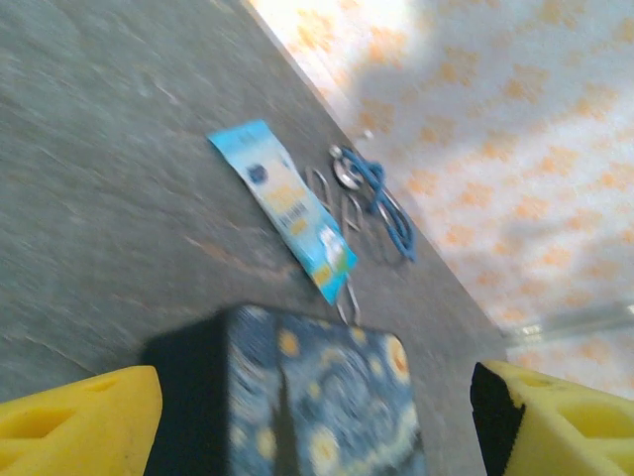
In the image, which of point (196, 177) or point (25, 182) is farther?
point (196, 177)

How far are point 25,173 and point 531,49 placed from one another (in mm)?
537

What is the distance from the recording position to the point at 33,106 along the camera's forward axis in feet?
0.698

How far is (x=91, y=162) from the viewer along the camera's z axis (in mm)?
229

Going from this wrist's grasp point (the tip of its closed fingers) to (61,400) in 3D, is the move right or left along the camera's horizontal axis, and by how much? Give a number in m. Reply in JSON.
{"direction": "left", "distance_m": 0.049}

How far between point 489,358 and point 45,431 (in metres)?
0.775

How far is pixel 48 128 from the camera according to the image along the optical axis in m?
0.215

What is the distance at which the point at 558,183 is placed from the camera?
0.605m

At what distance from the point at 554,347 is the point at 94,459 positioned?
97.3cm

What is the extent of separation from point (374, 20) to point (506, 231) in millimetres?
427

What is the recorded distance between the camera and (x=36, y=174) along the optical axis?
202 mm

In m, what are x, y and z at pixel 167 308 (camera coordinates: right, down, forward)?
(-0.087, 0.042, 0.235)

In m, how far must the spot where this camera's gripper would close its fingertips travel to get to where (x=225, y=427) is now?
0.080

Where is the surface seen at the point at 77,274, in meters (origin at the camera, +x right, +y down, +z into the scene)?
(-0.122, 0.018, 0.201)

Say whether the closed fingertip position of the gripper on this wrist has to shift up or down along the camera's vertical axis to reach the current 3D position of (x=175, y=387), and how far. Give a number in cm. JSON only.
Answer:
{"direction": "down", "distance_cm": 3.5}

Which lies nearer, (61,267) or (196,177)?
(61,267)

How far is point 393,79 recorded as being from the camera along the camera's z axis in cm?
52.5

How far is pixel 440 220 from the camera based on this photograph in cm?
69.1

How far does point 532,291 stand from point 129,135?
2.633 ft

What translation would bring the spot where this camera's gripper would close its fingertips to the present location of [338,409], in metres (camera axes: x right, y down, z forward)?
(0.013, 0.057, 0.115)

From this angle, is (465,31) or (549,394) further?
(465,31)

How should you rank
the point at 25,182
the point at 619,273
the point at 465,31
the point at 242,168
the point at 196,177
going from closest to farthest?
1. the point at 25,182
2. the point at 196,177
3. the point at 242,168
4. the point at 465,31
5. the point at 619,273

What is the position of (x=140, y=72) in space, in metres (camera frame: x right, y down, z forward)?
(-0.126, -0.122, 0.284)

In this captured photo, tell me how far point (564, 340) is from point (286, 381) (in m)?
0.865

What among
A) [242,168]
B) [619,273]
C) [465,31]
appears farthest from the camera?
[619,273]

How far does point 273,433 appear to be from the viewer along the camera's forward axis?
0.169 m

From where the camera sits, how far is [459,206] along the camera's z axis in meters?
0.663
